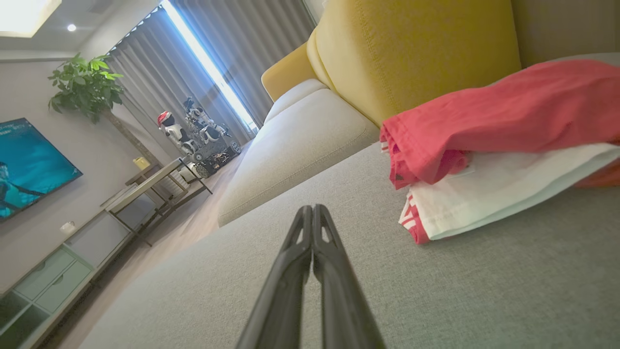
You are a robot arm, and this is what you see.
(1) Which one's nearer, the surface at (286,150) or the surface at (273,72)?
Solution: The surface at (286,150).
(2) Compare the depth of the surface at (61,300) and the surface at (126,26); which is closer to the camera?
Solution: The surface at (61,300).
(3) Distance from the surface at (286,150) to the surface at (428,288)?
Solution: Roughly 0.62 m.
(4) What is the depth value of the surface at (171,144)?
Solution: Roughly 3.74 m.
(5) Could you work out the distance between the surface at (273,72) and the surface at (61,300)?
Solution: Roughly 2.79 m.
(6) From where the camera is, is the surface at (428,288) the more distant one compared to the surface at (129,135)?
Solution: No.
